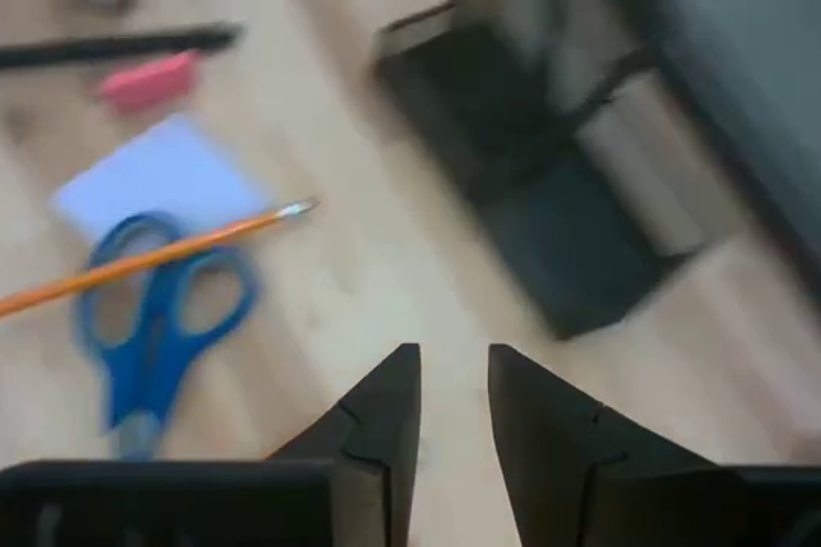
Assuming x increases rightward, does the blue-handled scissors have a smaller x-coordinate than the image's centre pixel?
yes

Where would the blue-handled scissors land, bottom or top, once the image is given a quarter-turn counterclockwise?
bottom

